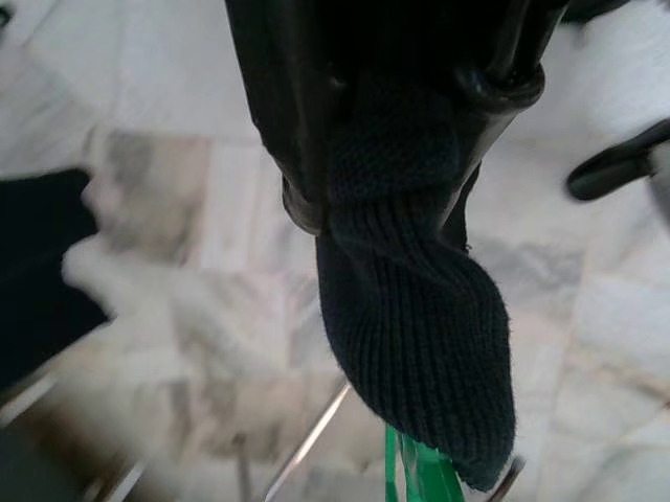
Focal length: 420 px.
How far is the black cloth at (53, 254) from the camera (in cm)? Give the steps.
Actual span ≈ 35.6 cm
Edge pixels: (53, 174), (53, 355)
Span in the image = 355 - 174 = 181 px
Distance = focal length × actual span / span in the image = 420 × 35.6 / 181 = 82.6 cm
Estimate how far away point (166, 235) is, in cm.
94.4
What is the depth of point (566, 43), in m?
0.644
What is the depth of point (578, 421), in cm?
93.3
